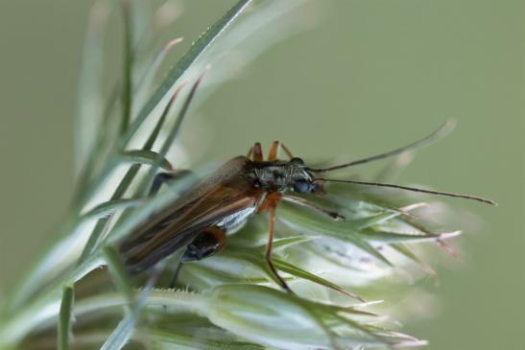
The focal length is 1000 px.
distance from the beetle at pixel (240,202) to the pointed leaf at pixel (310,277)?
about 0.5cm
